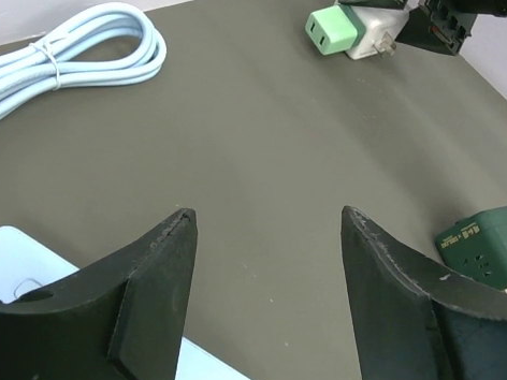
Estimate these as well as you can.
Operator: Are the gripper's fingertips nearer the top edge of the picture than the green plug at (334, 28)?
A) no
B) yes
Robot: A)
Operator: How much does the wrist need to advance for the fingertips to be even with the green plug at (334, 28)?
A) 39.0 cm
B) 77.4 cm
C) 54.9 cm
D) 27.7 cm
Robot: D)
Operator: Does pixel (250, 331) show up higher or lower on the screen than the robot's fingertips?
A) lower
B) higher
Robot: A)
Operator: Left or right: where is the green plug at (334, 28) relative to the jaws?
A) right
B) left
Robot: A)
